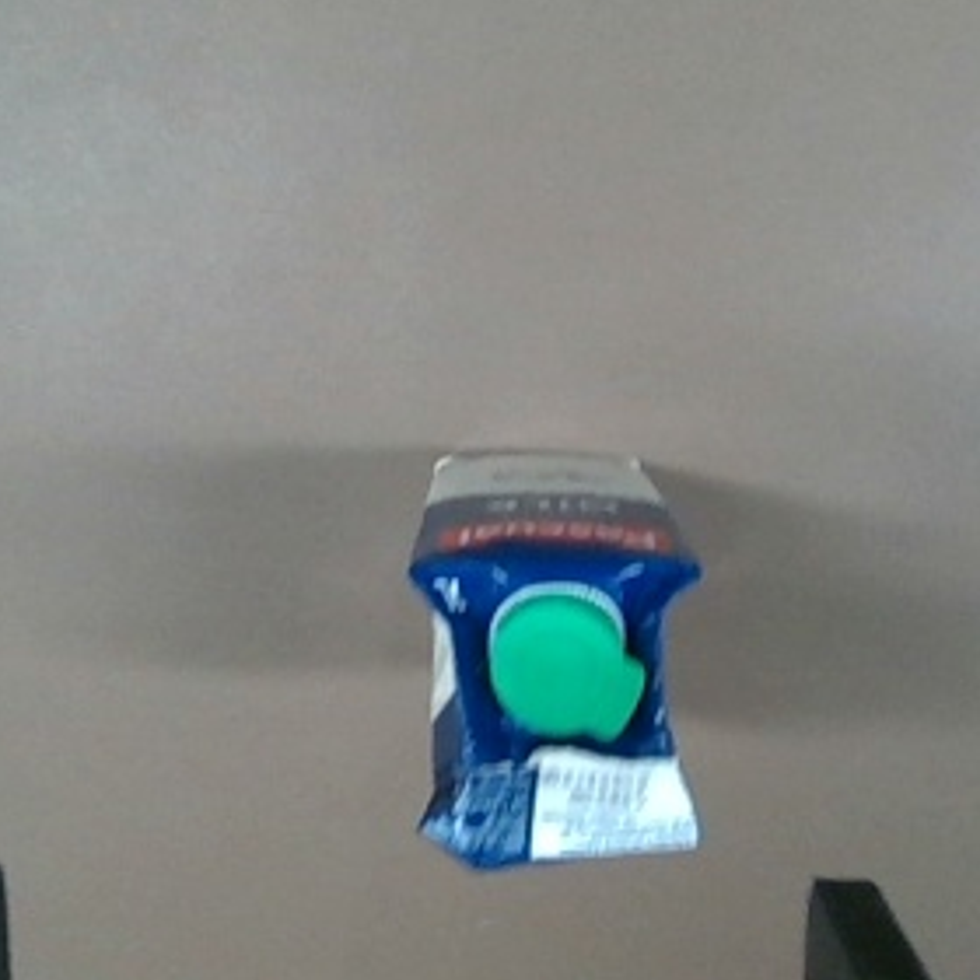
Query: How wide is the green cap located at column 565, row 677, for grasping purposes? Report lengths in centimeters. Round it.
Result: About 3 cm.
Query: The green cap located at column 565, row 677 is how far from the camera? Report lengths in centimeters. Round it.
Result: About 31 cm.
